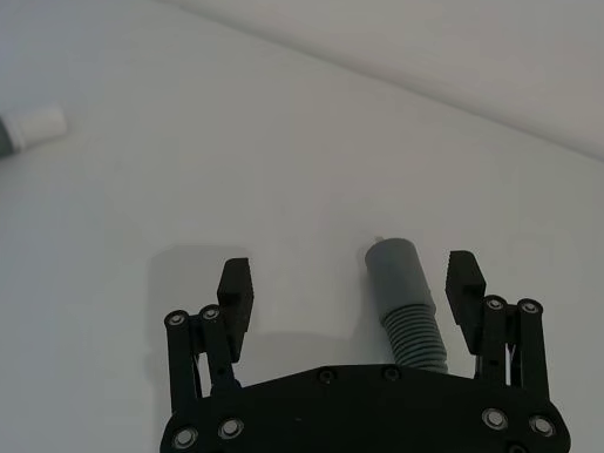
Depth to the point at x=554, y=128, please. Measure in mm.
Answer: The picture puts the point at x=554, y=128 at a depth of 316 millimeters.
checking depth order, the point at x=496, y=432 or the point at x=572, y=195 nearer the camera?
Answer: Between the point at x=572, y=195 and the point at x=496, y=432, the nearer to the camera turns out to be the point at x=496, y=432.
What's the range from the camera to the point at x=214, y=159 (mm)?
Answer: The camera depth at the point at x=214, y=159 is 274 millimeters.
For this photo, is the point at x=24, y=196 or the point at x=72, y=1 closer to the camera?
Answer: When the point at x=24, y=196 and the point at x=72, y=1 are compared by distance to the camera, the closer is the point at x=24, y=196.
